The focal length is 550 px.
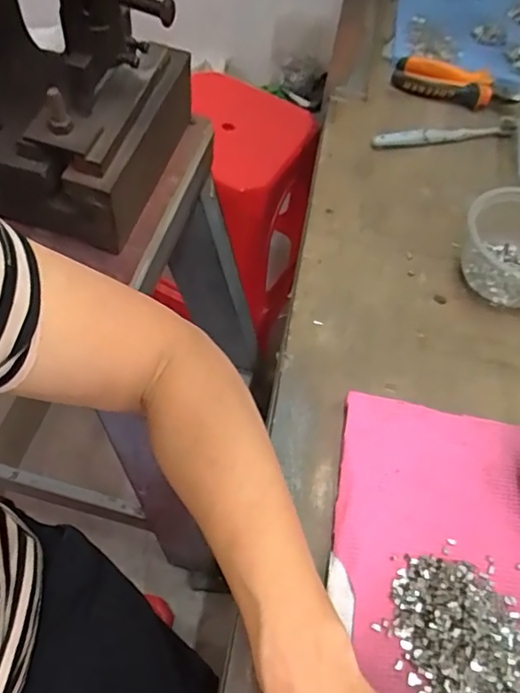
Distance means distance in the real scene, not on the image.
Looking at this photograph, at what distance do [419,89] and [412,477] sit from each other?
504 mm

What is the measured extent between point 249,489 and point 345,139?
48.2cm

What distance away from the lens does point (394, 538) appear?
386 millimetres

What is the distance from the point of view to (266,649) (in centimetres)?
25.5

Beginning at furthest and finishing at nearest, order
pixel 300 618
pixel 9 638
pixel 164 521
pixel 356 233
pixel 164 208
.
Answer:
pixel 164 521 → pixel 164 208 → pixel 356 233 → pixel 9 638 → pixel 300 618

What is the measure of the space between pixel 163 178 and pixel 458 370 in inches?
15.10

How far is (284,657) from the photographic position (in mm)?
252

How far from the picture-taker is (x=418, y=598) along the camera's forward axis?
35.4 centimetres

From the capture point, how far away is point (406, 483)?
1.362ft

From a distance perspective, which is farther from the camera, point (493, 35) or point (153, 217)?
point (493, 35)

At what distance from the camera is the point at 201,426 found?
0.32m

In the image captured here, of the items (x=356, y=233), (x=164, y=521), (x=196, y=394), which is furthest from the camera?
(x=164, y=521)

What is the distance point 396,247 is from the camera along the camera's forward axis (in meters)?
0.59

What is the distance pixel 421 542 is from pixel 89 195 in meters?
0.42

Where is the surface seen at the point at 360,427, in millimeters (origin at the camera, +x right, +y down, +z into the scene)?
(80, 70, 439)

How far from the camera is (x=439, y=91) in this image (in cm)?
72.1

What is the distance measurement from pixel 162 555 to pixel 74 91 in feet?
2.56

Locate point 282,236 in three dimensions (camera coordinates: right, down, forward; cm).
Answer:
(5.6, -25.8, 150.2)

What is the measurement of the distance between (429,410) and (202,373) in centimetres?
21.8

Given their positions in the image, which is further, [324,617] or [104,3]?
[104,3]

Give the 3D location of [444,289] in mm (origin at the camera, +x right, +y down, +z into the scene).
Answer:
(176, -46, 553)

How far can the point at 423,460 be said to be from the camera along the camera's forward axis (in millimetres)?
427

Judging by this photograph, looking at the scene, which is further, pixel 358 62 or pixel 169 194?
pixel 358 62
